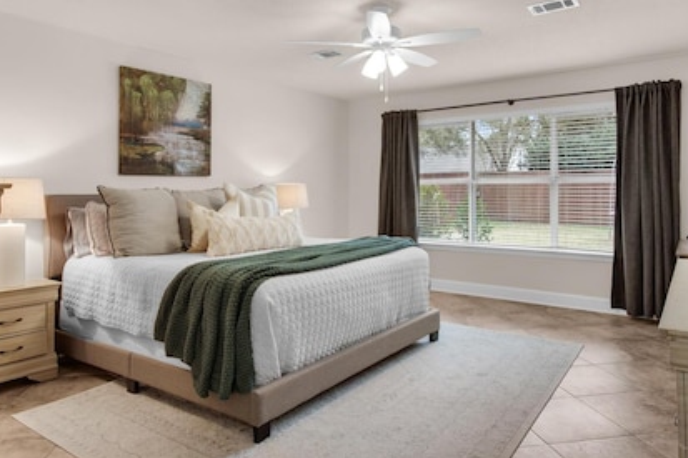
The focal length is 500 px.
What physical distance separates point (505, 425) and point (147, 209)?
2652 millimetres

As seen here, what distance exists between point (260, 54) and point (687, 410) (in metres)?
3.97

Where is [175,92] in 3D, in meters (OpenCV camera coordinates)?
(-1.50, -1.23, 4.38)

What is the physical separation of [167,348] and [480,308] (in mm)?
3268

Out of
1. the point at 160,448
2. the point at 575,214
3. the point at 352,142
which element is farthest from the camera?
the point at 352,142

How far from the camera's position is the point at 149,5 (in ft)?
10.4

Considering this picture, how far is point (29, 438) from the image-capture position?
101 inches

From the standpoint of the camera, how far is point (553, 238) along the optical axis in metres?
5.12

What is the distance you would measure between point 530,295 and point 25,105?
4799mm

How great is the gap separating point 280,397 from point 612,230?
3.77 meters

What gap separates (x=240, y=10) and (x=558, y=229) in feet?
12.3

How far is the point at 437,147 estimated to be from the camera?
5.87m

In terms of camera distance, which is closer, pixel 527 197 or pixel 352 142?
pixel 527 197

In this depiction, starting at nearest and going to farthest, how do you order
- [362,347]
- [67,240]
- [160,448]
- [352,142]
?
[160,448], [362,347], [67,240], [352,142]

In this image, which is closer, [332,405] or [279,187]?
[332,405]

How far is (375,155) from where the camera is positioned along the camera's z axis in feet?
20.7

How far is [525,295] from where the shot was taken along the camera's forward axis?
526 centimetres

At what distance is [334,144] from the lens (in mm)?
6325

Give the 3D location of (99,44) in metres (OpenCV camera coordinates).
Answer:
(-1.93, -1.47, 3.86)

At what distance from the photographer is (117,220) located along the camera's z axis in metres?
3.41

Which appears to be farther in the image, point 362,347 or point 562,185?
point 562,185

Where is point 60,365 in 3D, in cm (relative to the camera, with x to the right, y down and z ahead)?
(-193, 92, 357)

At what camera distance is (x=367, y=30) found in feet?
10.3
